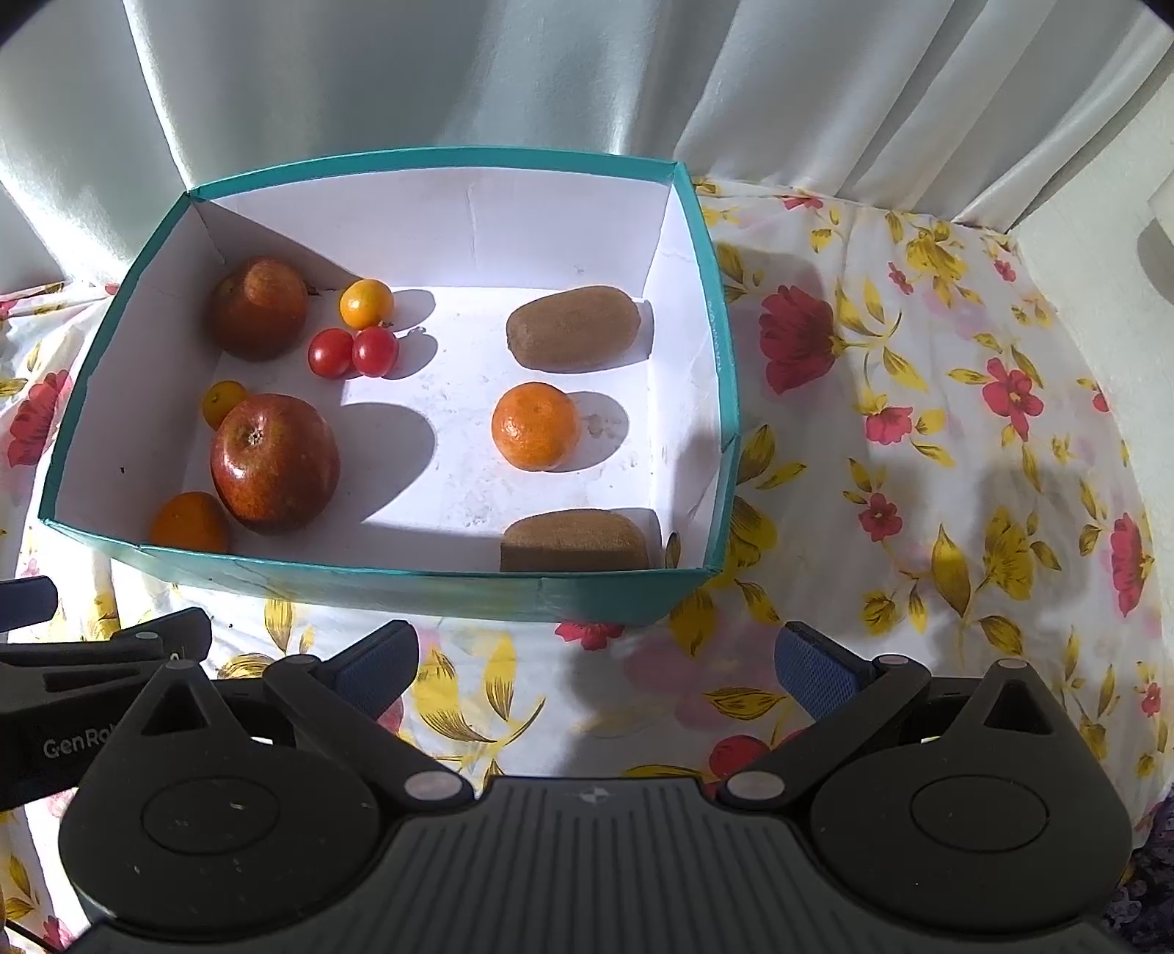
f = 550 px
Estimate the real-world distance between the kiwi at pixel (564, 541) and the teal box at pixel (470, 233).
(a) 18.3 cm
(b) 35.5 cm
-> (a)
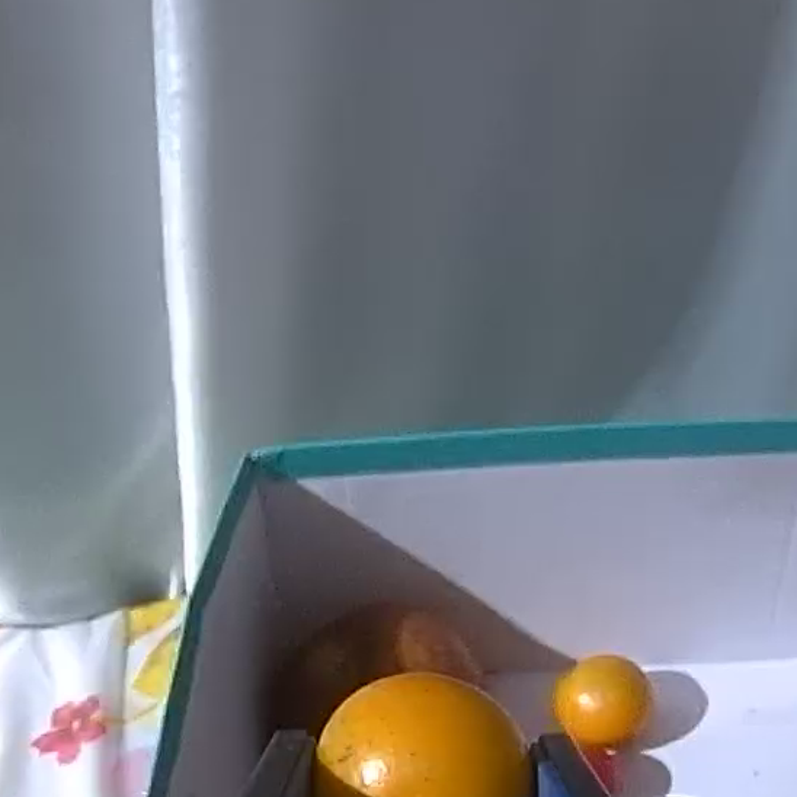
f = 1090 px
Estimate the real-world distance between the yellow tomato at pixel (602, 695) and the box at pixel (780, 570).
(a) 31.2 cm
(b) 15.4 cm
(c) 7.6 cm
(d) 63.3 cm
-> (c)
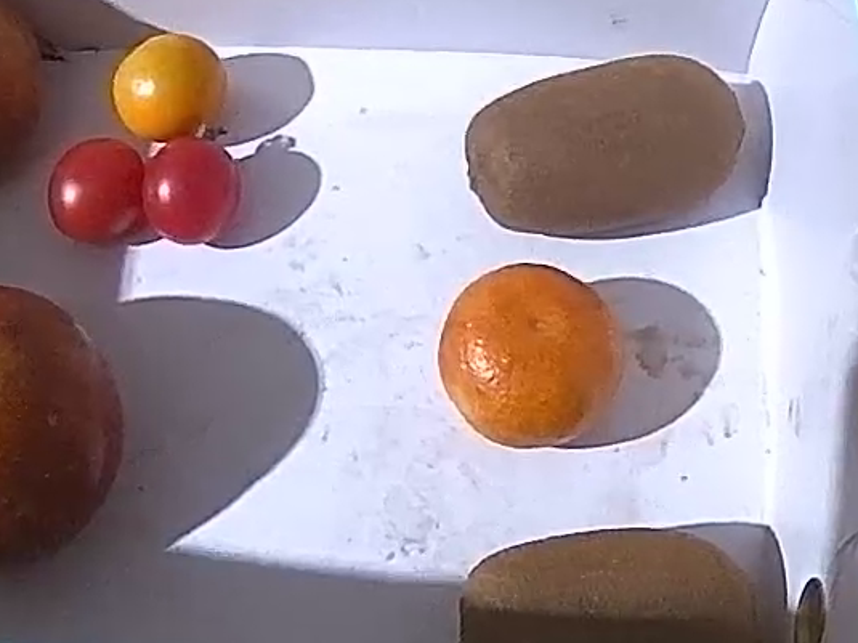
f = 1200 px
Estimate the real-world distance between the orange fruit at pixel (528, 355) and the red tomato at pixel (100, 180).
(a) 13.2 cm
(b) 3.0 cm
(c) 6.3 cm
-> (a)
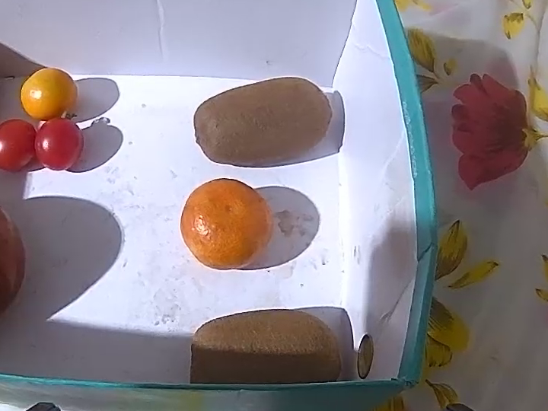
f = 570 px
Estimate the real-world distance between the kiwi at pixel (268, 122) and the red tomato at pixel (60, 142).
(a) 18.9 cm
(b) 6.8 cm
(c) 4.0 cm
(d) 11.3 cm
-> (d)
